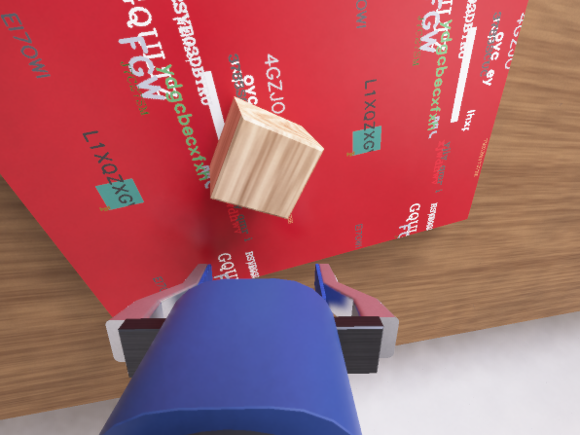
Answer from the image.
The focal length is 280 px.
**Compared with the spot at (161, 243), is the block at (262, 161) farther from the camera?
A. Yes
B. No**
B

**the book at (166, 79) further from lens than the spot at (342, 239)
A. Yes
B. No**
B

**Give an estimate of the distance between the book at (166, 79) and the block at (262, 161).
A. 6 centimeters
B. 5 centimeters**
B

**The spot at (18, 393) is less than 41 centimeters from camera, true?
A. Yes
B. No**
A

